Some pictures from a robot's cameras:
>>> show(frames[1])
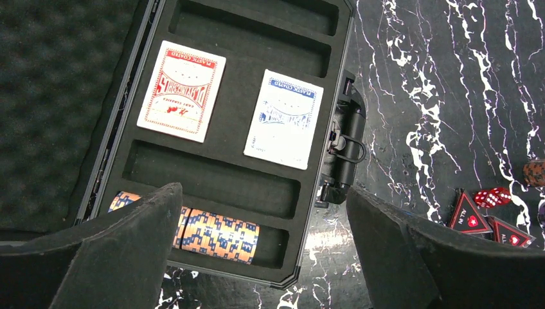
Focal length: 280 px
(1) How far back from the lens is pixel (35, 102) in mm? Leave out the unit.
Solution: 233
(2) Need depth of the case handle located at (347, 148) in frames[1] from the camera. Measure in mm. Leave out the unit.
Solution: 333
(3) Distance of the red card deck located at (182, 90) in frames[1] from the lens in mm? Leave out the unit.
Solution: 273
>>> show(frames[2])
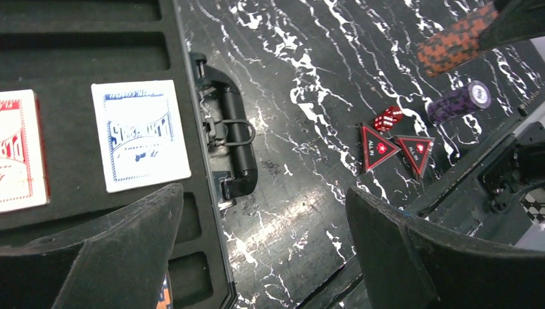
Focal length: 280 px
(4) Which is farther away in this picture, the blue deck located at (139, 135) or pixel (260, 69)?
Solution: pixel (260, 69)
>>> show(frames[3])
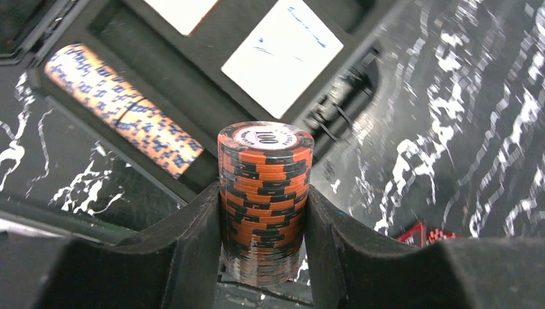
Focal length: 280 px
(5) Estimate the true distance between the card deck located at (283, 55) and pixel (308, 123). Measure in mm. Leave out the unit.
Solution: 81
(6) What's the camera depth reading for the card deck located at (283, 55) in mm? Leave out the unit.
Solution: 246
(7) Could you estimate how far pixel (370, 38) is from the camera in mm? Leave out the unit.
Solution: 259
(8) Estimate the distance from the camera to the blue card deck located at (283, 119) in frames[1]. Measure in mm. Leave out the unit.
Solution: 285
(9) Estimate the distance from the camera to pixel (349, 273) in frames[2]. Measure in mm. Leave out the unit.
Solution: 333
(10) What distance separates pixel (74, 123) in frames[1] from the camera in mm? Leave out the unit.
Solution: 255
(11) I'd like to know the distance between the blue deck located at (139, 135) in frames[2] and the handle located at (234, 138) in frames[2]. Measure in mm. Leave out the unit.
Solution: 97
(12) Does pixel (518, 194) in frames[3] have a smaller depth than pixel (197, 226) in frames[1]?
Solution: no
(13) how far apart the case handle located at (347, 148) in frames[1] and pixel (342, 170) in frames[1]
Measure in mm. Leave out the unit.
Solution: 27
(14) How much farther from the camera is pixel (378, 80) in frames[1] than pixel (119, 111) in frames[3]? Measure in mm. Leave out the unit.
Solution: 144
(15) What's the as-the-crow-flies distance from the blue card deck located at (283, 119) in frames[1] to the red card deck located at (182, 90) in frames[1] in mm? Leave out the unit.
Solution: 105
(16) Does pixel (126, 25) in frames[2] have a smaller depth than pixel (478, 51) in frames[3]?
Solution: yes
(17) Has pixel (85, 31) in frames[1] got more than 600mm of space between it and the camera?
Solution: no
